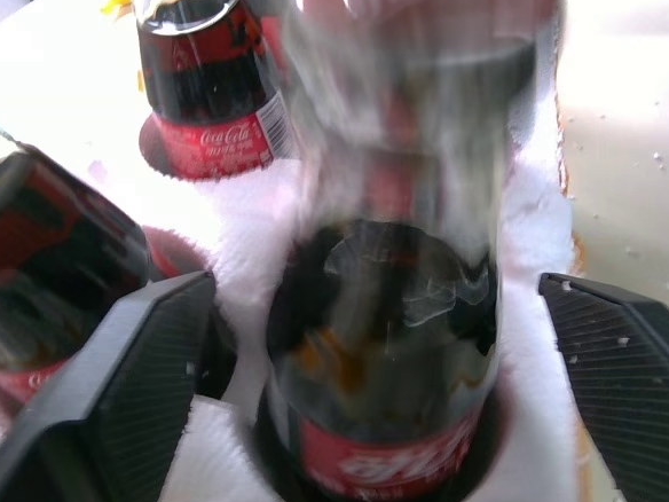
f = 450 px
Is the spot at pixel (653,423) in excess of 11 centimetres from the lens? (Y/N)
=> N
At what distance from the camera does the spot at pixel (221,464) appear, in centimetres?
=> About 9.3 centimetres.
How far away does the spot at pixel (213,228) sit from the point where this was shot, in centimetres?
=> The spot at pixel (213,228) sits about 13.9 centimetres away.
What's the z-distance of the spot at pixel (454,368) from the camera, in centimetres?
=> Approximately 7.9 centimetres.
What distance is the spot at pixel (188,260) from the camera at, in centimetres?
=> Close to 13.2 centimetres.
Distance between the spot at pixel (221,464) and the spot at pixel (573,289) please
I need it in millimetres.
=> Approximately 80 millimetres.
